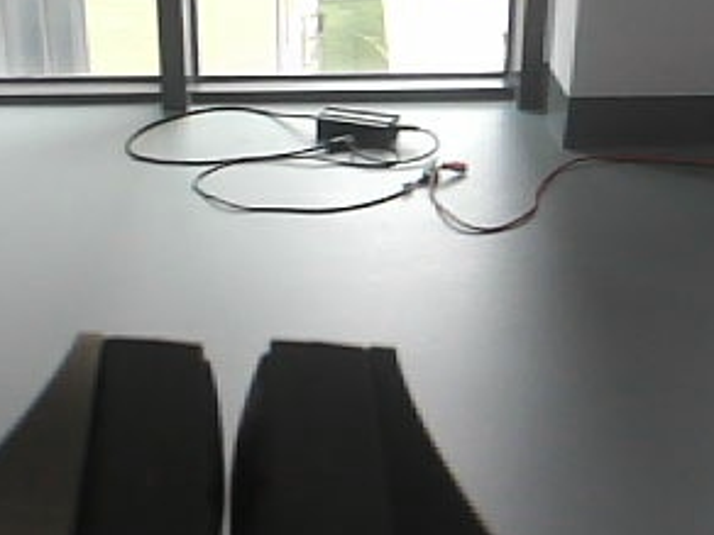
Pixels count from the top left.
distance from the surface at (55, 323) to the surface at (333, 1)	1.5 meters
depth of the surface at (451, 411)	1.8 meters
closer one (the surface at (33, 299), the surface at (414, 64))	the surface at (33, 299)
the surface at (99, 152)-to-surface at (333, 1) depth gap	0.6 meters
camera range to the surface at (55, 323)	1.8 meters
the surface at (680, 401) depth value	1.8 meters
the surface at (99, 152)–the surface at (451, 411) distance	1.0 meters
